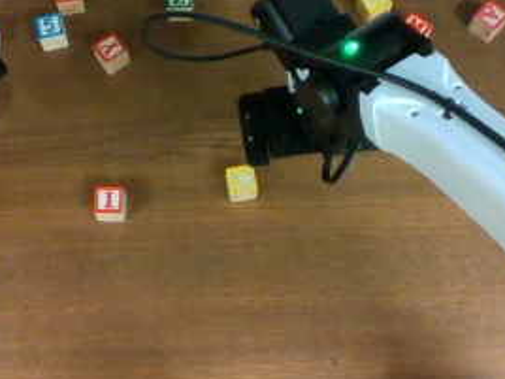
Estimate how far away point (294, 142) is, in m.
0.763
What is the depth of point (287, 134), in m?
0.764
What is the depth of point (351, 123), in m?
0.614
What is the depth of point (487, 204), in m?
0.508
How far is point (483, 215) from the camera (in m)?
0.522
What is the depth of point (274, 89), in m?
0.772
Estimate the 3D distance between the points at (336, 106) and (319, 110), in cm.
1.7
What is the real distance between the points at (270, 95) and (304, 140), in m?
0.051
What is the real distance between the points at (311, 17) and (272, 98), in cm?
12.8
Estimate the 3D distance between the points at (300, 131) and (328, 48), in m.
0.159
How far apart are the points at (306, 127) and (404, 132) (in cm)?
18.1
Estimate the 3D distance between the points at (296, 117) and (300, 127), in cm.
0.9
